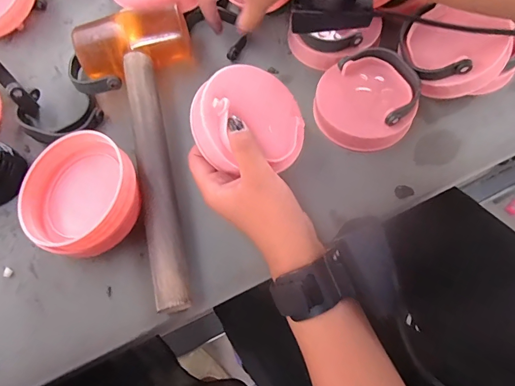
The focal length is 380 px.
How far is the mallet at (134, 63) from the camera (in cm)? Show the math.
Endpoints: (99, 18), (190, 304)
Real span ≈ 27.1 cm
Apparent span = √((190 - 99)² + (304 - 18)²) = 300 px
Distance from the camera = focal length × real span / apparent span = 380 × 27.1 / 300 = 34.3 cm
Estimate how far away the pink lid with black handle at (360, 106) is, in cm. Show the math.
Endpoints: (313, 100), (419, 100)
Real span ≈ 10.1 cm
Apparent span = 419 - 313 = 106 px
Distance from the camera = focal length × real span / apparent span = 380 × 10.1 / 106 = 36.2 cm
